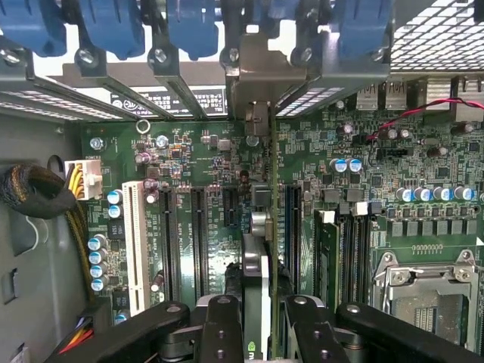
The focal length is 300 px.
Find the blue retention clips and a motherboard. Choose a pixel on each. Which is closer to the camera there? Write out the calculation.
Blue retention clips: pixel (189, 26), depth: about 7.0 cm
Motherboard: pixel (212, 159), depth: about 19.4 cm
Depths: 7.0 < 19.4
Closer to the camera: blue retention clips
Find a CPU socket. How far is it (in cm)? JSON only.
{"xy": [426, 290], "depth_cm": 20.6}
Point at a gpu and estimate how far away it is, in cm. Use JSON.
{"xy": [255, 265], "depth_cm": 13.4}
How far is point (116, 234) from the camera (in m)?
0.193
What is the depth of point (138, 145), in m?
0.191
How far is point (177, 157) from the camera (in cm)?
19.2
